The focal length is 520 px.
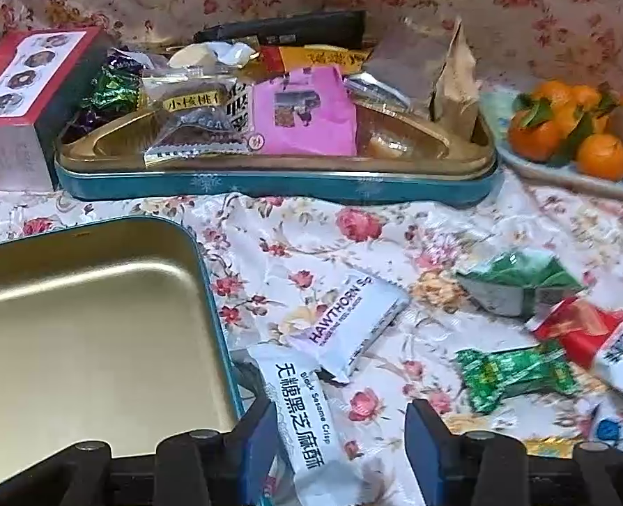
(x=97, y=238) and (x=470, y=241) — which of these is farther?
(x=470, y=241)

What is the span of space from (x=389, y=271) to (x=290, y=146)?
10.0 cm

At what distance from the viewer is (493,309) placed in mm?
260

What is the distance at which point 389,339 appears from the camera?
0.256 meters

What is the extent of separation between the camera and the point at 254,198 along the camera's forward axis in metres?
0.314

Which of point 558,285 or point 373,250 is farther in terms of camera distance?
point 373,250

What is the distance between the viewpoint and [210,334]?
0.244m

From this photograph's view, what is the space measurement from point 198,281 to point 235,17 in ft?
0.973

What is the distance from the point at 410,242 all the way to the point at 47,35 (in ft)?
1.136

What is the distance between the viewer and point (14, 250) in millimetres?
257

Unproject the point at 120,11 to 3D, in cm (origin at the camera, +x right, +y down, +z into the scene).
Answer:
(-17.6, -22.3, 41.9)

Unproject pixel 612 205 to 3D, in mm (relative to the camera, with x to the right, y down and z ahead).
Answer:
(219, -38, 335)

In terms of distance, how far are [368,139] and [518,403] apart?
19.1 cm

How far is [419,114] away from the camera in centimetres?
34.3

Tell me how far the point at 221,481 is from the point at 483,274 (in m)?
0.193

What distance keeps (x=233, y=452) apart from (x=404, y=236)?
0.716 feet

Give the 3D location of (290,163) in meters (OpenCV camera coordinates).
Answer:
(-0.013, -0.054, 0.312)

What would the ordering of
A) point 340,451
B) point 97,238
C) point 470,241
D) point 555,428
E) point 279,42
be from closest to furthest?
point 340,451 < point 555,428 < point 97,238 < point 470,241 < point 279,42

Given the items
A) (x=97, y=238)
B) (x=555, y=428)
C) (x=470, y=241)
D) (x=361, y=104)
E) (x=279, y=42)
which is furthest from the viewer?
(x=279, y=42)

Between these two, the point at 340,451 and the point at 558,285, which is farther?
the point at 558,285

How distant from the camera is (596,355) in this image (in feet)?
0.752

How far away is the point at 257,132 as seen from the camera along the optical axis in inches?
12.64

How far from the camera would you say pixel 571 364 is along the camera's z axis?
0.242m
